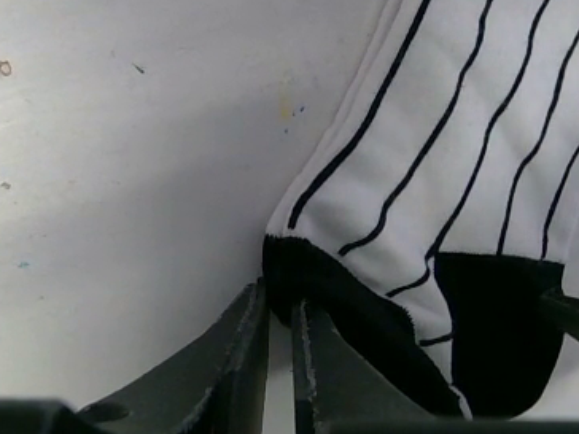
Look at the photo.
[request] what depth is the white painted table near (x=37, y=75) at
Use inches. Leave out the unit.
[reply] 5
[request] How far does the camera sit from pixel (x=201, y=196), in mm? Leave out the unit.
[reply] 140
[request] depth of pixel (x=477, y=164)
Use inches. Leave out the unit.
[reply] 6
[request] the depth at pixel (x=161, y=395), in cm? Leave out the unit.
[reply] 8
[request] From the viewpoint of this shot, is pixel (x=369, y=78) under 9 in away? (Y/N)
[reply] Y
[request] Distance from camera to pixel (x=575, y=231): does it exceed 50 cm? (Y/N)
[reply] N
